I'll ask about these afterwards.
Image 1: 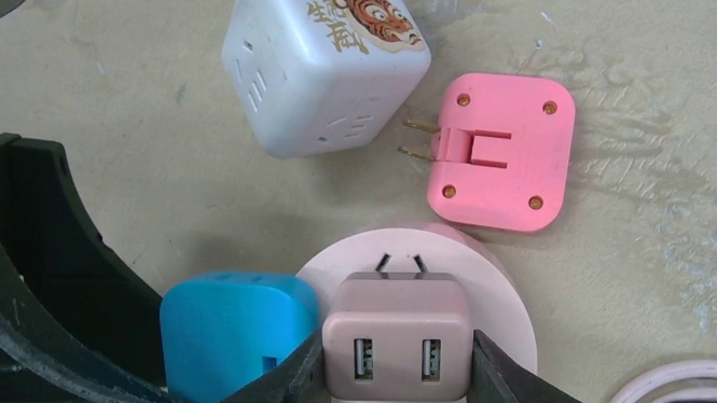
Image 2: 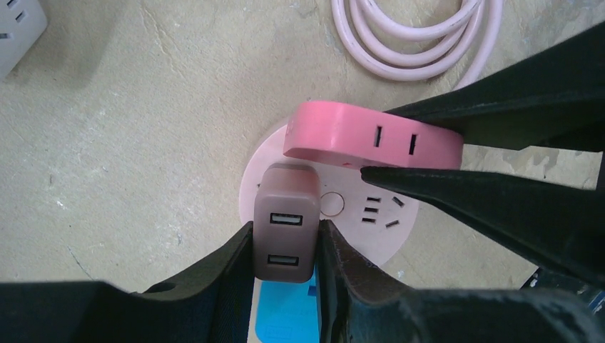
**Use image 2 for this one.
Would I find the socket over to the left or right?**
left

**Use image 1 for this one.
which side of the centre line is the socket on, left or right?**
right

